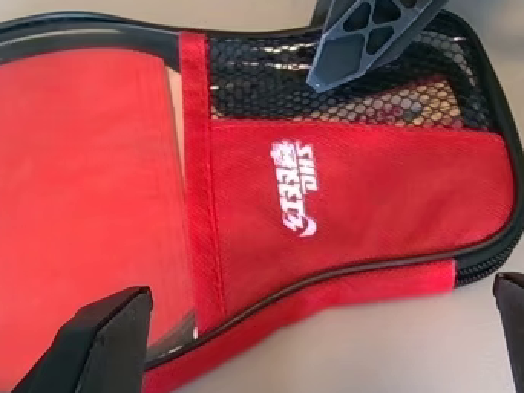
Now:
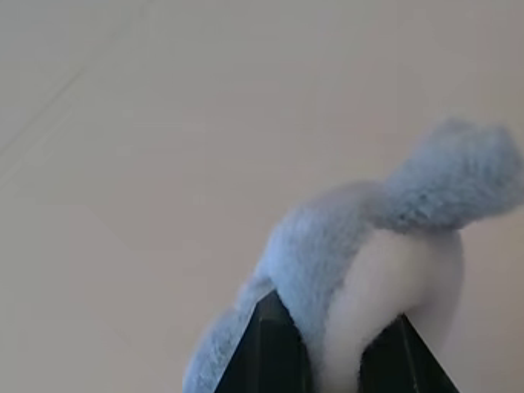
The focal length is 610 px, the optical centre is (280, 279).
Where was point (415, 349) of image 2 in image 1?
on the gripper
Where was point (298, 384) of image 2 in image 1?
on the gripper
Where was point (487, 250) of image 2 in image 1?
out of view
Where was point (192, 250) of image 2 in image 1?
out of view
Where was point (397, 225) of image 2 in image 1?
out of view
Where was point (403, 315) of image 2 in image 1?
on the gripper
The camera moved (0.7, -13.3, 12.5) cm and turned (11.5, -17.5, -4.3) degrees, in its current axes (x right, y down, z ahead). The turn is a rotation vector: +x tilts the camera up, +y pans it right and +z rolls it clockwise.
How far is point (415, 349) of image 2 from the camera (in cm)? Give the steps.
Match in image 1: it moves with the camera, so can't triangulate
Estimated depth ≈ 9.9 cm
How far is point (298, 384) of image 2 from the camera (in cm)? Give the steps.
Match in image 1: it moves with the camera, so can't triangulate
Estimated depth ≈ 9.2 cm
